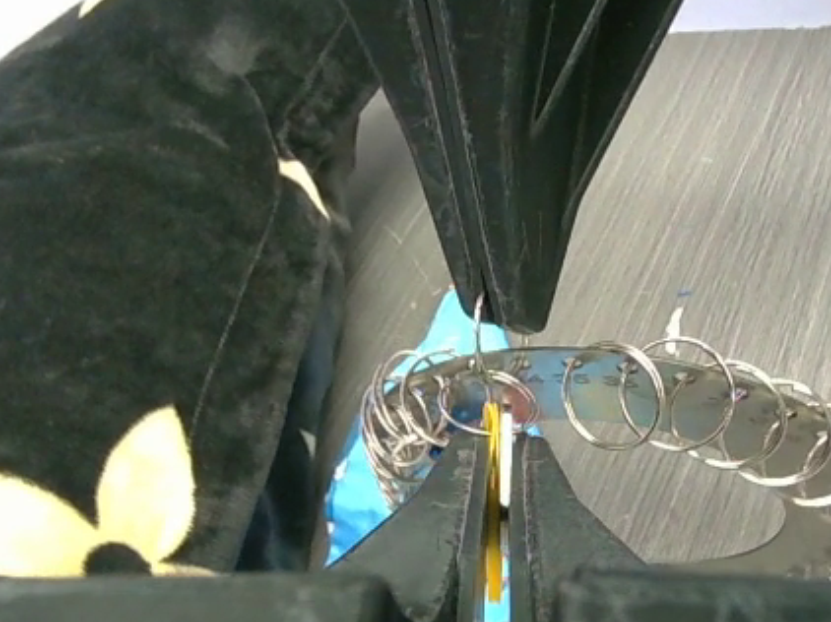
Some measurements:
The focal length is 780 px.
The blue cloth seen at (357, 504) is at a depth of 15.2 in.
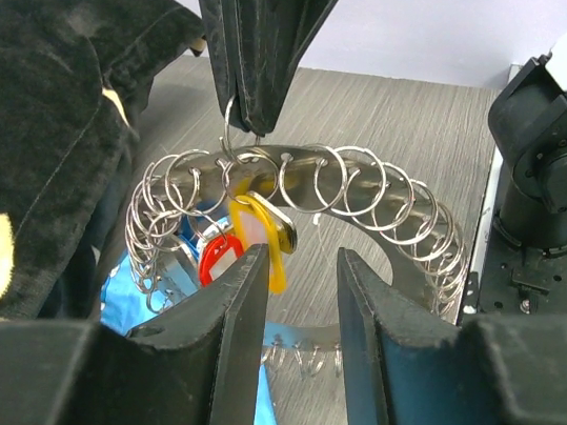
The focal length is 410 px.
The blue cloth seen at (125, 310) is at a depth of 13.1 in.
